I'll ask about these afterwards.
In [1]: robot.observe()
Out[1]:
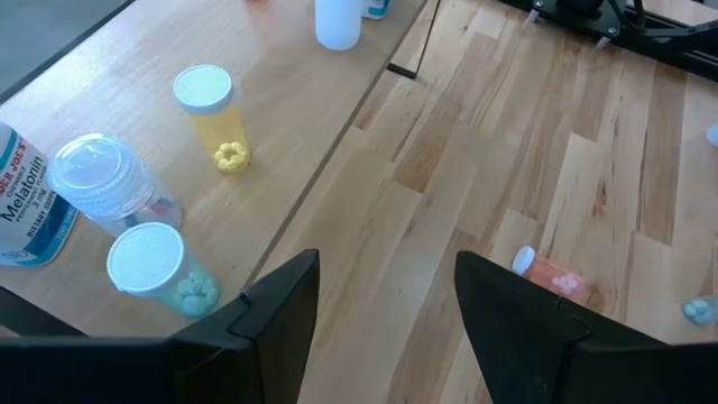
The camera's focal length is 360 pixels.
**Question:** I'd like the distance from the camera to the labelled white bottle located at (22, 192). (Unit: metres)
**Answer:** 0.160 m

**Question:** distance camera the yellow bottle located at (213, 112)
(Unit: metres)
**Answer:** 0.169 m

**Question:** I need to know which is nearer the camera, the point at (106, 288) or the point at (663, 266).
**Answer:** the point at (106, 288)

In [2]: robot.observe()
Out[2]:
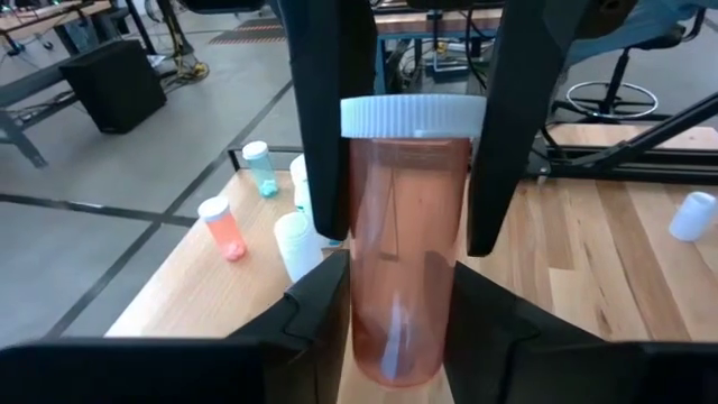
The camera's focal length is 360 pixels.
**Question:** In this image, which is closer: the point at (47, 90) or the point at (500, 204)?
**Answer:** the point at (500, 204)

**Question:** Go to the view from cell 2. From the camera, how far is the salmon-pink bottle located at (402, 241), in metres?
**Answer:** 0.076 m

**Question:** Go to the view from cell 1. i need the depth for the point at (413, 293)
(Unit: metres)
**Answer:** 0.342 m

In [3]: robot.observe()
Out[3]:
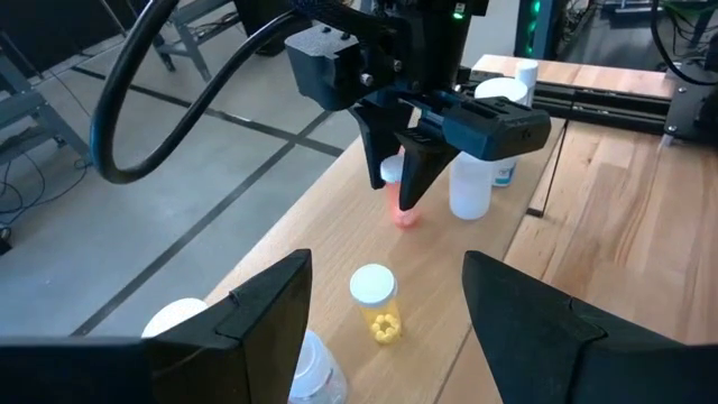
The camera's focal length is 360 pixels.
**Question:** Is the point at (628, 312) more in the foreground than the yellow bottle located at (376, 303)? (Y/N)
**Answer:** N

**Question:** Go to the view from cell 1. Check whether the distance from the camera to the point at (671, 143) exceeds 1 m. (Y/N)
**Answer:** N

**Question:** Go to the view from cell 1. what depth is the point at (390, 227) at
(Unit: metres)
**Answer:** 0.371 m

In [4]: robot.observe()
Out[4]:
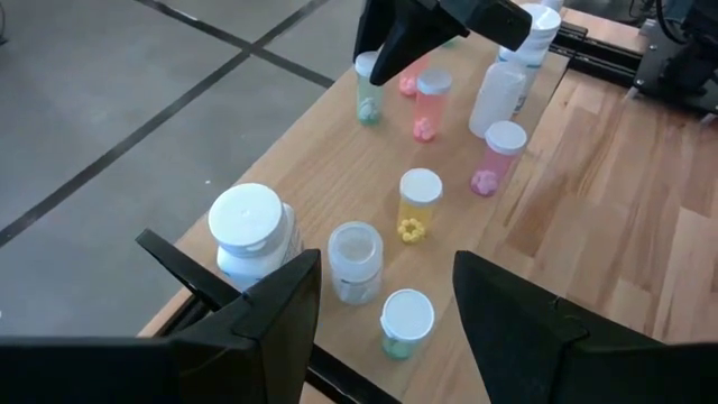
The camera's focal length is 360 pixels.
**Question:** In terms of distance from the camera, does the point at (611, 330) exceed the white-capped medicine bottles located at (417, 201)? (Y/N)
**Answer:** N

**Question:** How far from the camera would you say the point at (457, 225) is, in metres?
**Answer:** 0.282 m

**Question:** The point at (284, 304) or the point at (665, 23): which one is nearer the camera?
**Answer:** the point at (284, 304)

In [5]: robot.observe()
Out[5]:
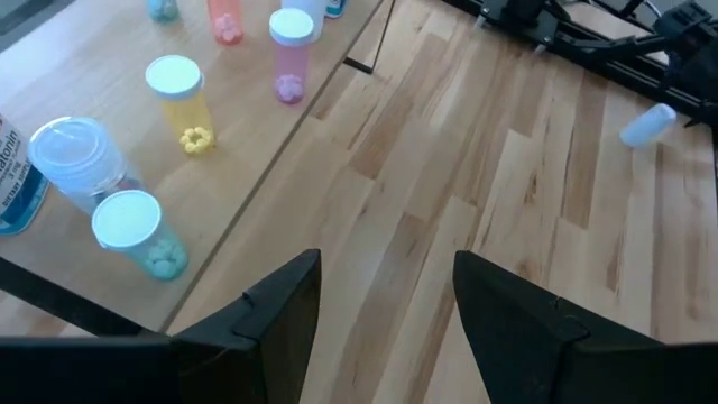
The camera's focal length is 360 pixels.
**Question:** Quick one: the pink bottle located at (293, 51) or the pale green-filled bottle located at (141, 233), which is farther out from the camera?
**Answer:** the pink bottle

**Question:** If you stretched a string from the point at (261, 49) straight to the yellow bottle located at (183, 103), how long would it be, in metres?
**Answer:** 0.116 m

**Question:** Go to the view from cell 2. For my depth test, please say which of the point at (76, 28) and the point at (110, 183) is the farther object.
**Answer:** the point at (76, 28)

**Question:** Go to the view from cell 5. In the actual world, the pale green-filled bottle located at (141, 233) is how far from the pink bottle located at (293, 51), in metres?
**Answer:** 0.141 m

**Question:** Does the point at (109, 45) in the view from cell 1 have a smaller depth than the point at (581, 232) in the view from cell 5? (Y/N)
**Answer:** Y

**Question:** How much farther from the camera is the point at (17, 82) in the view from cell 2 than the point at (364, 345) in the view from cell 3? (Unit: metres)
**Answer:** 2.469 m

